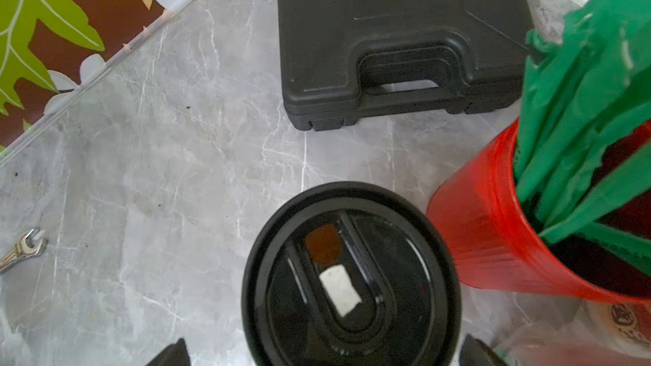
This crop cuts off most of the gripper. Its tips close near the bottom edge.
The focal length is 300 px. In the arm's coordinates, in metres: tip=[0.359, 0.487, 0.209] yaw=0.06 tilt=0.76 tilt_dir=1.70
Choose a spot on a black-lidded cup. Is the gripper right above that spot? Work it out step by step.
Black-lidded cup: pixel (350, 294)
Where the gripper would land: (321, 353)
Offset right in the picture ≈ 0.011 m
Offset up in the picture ≈ 0.018 m
Picture right, in the arm's axes = (cos(yaw), sin(yaw)) = (cos(0.06), sin(0.06)) = (0.998, 0.060)
Picture up, in the arm's axes = (-sin(yaw), cos(yaw)) = (-0.060, 0.998)
Move = offset right × picture right + offset up × picture up = 0.011 × (0.998, 0.060) + 0.018 × (-0.060, 0.998) = (0.010, 0.019) m
Target = tip + move = (0.359, 0.487) + (0.010, 0.019) = (0.369, 0.506) m
Length of the move = √(0.010² + 0.019²) = 0.021 m
Lined up (within 0.02 m)? 0.021 ≥ 0.02, so no
